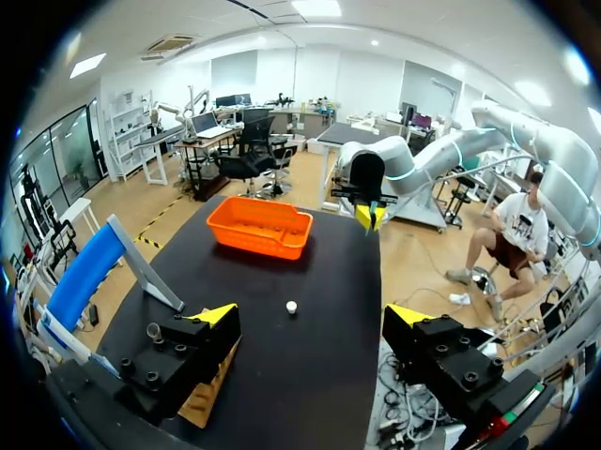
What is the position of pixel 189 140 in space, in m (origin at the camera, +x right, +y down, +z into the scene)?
(-1.262, -0.990, 1.632)

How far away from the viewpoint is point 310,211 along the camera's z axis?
2.421ft

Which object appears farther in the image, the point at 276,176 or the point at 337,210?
the point at 276,176

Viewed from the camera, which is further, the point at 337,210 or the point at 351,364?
the point at 337,210

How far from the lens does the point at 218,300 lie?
0.436 metres

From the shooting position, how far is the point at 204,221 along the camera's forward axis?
654 millimetres

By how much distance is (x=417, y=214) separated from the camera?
2.032 metres

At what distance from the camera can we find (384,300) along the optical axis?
132.9cm

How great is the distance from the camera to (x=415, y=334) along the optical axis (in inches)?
2.91

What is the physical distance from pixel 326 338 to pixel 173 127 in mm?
3883

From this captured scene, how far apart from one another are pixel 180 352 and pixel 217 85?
6465mm

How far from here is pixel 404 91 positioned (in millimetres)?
3467

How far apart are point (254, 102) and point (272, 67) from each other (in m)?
1.104

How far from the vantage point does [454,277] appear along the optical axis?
1435 mm

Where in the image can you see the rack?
[205,404]

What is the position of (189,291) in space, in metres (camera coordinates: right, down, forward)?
(-0.318, 0.149, 0.441)

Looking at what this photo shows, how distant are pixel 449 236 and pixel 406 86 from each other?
3.900 m

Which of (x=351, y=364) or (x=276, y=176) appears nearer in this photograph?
(x=351, y=364)
